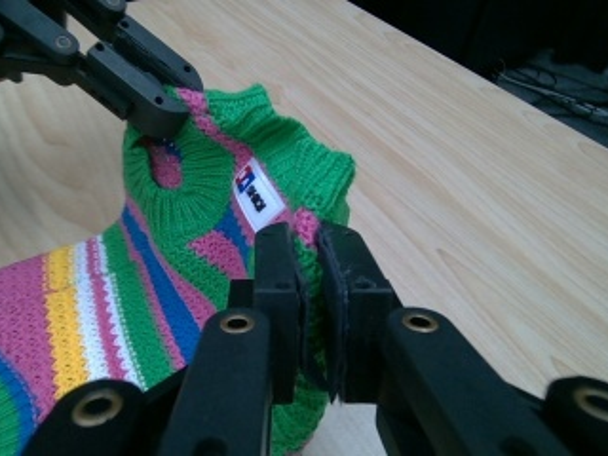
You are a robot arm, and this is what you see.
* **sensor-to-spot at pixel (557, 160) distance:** 0.308 metres
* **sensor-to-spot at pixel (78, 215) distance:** 0.238 metres
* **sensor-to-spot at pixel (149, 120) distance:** 0.155 metres
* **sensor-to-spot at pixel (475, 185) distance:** 0.284 metres
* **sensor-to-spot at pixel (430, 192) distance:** 0.277 metres
